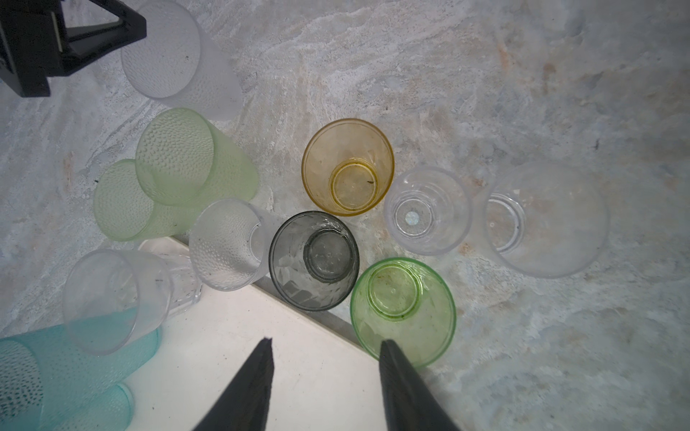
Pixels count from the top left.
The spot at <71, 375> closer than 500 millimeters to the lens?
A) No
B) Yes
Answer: B)
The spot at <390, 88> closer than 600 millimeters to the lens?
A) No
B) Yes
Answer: B)
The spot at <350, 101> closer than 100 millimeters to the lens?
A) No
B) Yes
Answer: A)
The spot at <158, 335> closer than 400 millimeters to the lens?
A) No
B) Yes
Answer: B)
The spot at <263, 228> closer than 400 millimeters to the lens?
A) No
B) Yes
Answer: B)
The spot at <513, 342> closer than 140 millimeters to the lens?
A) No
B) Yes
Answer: A)
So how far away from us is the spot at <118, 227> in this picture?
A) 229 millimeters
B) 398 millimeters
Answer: A)
